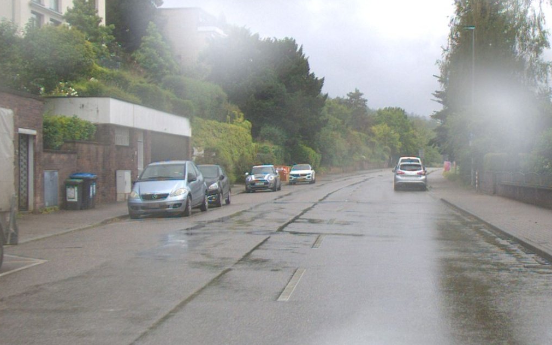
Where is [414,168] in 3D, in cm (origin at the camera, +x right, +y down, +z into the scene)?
(758, -18, 4807)

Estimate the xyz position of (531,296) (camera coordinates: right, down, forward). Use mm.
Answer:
(3003, 1388, 10164)

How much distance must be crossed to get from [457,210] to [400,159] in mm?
25399

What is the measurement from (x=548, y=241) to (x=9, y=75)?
22118mm

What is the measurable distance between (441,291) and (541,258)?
183 inches

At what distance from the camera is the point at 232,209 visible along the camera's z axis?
28372 millimetres

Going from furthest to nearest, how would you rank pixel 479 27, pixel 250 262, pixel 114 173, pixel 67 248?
pixel 479 27 → pixel 114 173 → pixel 67 248 → pixel 250 262

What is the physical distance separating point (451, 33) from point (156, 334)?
56645 mm

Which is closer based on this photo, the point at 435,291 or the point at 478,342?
the point at 478,342

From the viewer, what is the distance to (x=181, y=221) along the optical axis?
25735 mm

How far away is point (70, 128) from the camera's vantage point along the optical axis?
30290 millimetres

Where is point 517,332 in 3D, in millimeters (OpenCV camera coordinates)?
(2236, 1421, 8028)

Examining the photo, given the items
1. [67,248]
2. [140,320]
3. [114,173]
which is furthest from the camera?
[114,173]

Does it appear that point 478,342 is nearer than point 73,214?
Yes

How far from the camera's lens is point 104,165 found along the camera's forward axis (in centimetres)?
3254

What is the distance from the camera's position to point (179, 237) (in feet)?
84.5

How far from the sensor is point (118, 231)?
2088 cm

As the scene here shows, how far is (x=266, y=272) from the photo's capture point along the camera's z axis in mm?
12127

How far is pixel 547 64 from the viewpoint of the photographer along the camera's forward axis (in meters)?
60.5

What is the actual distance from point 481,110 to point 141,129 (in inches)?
783

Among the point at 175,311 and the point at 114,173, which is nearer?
the point at 175,311

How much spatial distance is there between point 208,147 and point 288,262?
46.0m

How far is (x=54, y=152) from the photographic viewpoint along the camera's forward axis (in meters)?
27.3
